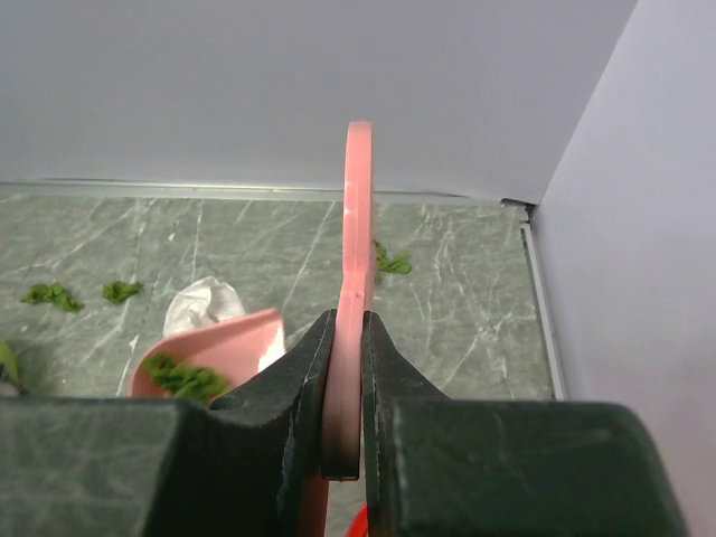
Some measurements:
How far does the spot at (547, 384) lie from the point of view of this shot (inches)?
24.0
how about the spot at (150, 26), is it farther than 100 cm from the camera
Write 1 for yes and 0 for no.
0
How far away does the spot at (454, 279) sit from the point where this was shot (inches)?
27.7
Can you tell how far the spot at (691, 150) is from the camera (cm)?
40.9
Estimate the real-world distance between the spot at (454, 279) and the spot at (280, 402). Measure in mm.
650
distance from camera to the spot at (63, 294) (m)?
0.681
